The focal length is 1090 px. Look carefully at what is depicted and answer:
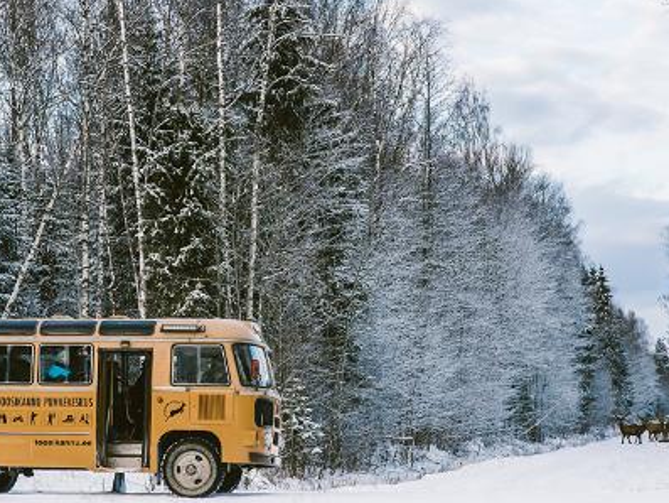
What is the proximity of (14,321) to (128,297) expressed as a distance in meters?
20.5

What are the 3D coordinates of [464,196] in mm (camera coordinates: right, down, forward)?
(6661, -2812, 56810)

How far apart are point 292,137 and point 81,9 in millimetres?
7936

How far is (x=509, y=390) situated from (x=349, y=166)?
1978cm

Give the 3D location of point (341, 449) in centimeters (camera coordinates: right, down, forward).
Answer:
(23, 660, 3637)

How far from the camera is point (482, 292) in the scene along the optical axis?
56.8m

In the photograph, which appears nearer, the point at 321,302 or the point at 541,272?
the point at 321,302

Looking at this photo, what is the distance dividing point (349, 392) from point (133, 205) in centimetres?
1027

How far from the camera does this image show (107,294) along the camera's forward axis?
36130mm

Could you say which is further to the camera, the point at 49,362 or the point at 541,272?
the point at 541,272

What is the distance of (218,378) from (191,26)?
1801 centimetres

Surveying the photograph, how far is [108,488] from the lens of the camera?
2025 cm

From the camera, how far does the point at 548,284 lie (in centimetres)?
6563

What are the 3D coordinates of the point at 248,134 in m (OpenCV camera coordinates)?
(-2.58, -3.52, 32.81)

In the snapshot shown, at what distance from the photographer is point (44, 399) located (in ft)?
54.1

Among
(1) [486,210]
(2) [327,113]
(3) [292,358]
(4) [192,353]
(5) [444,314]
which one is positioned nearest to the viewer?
(4) [192,353]

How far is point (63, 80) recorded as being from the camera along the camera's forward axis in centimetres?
4343

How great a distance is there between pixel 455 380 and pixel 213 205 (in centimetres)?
1974

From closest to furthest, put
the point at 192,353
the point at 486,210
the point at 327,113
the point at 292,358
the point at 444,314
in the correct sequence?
the point at 192,353 < the point at 292,358 < the point at 327,113 < the point at 444,314 < the point at 486,210

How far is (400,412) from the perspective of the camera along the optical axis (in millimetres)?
41896

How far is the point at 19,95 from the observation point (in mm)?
41922

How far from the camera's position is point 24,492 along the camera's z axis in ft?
57.8

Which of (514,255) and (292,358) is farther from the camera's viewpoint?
(514,255)
